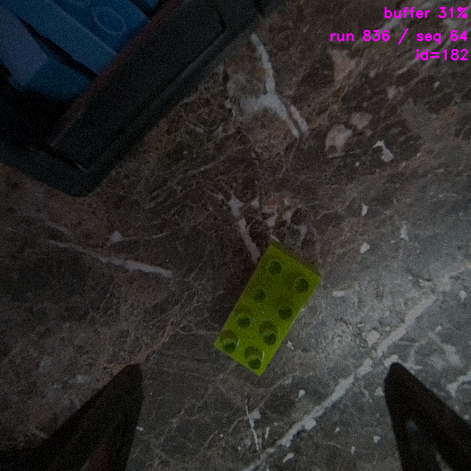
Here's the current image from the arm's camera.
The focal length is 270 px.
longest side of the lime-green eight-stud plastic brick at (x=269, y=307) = 6.6 centimetres
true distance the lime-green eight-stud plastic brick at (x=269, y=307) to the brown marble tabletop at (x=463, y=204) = 11.7 centimetres
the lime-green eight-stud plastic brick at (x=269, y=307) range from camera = 14.1 centimetres
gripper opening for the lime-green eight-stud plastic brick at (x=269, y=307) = 3.1 centimetres
